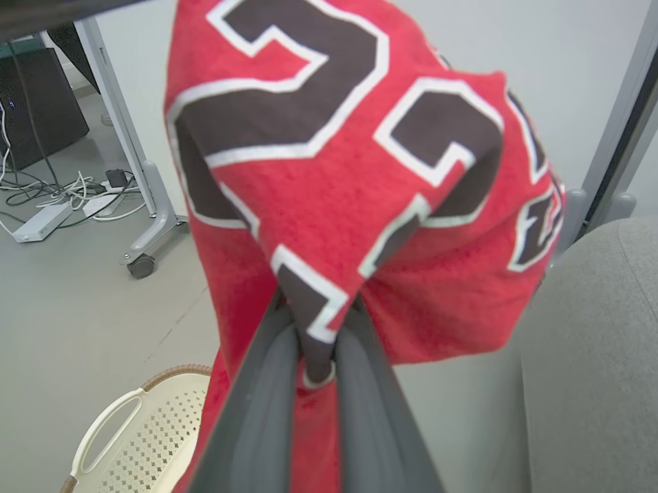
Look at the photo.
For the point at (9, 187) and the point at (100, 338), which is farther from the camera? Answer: the point at (9, 187)
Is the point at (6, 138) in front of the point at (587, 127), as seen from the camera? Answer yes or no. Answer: no
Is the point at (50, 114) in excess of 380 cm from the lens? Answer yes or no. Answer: no
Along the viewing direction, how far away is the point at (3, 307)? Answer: ~79.0 cm
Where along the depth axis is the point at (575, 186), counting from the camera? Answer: ~61.7 cm
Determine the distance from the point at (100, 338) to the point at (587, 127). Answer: ~101.5 cm
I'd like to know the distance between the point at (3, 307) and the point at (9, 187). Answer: ~86.4 cm
